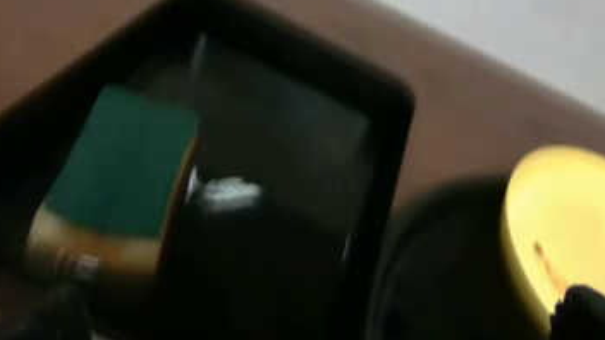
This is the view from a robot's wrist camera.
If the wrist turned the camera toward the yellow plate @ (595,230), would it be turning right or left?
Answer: right
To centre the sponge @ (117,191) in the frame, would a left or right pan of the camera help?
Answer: left
